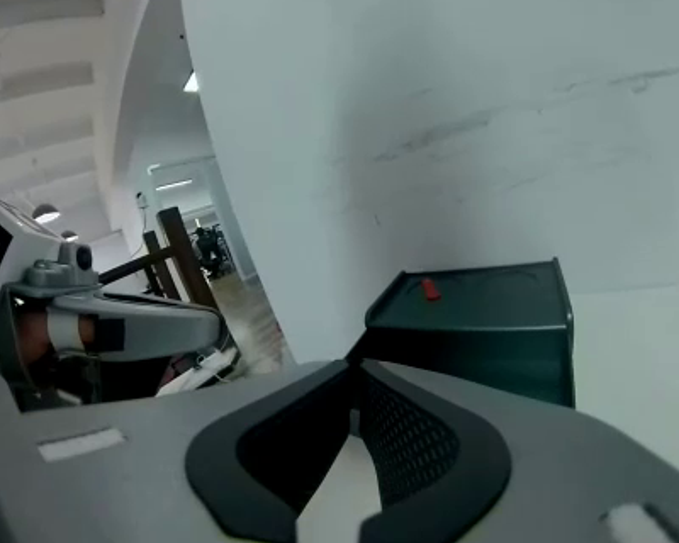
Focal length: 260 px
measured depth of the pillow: Not visible
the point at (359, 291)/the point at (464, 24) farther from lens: The point at (359, 291)
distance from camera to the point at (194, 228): 171.8 inches
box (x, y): (481, 319)
